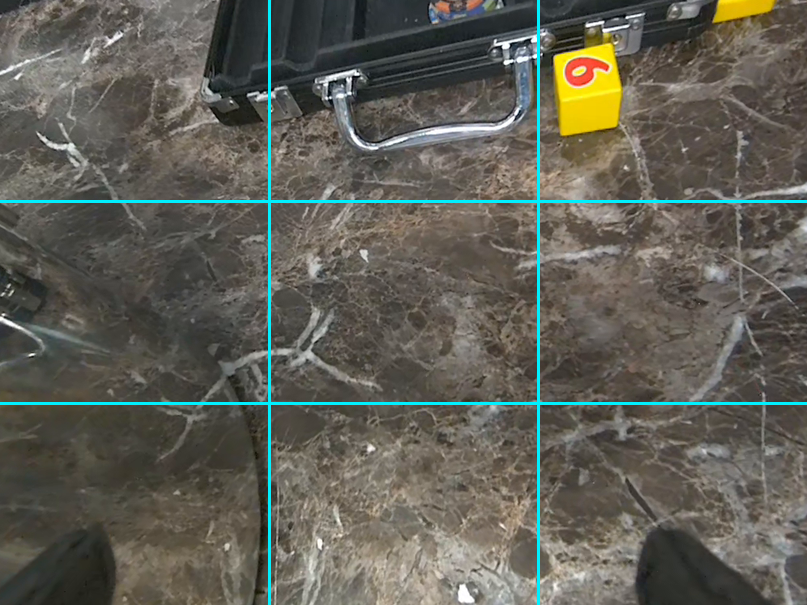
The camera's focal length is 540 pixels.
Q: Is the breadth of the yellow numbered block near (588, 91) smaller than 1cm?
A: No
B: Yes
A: A
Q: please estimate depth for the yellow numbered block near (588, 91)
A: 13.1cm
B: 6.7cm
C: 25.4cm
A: C
